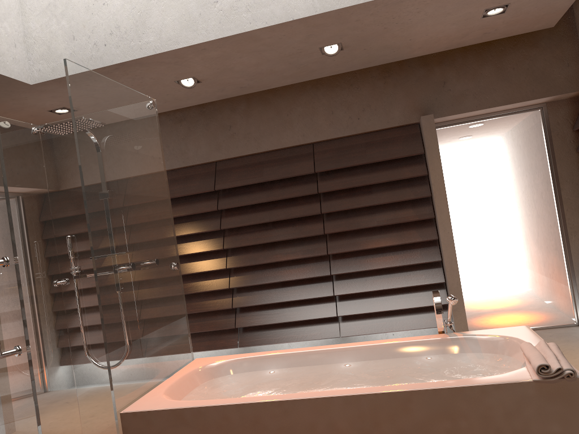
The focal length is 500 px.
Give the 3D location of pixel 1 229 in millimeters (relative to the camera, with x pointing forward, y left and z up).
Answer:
(2072, 1188, -50)

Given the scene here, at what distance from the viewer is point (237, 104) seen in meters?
4.81

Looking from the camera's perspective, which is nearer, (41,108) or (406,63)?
(41,108)

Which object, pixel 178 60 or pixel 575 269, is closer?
pixel 178 60

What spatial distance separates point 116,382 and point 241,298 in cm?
242

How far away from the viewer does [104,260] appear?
245 cm

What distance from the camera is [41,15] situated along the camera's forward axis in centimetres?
347

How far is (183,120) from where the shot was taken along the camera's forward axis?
4934 mm

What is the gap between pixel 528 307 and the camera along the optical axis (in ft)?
14.9

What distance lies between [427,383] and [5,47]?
3.28 m

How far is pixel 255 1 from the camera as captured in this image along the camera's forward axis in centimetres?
314

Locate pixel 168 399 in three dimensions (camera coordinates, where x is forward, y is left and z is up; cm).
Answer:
(256, 62, -93)

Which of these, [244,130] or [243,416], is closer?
[243,416]

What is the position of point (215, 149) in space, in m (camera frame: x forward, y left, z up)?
(4.87, 0.72, 0.66)

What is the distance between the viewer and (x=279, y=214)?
468 centimetres

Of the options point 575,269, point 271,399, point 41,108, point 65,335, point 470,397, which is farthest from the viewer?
point 575,269

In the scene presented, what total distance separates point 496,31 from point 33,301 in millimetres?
3834

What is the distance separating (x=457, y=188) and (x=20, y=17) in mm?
3794

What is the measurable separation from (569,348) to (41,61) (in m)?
4.41

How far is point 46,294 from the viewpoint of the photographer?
10.8 ft

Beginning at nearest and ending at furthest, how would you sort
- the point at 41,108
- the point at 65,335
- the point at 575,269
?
the point at 65,335 < the point at 41,108 < the point at 575,269

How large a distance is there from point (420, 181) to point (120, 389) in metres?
3.06

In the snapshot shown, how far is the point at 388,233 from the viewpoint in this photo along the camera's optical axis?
14.7 feet
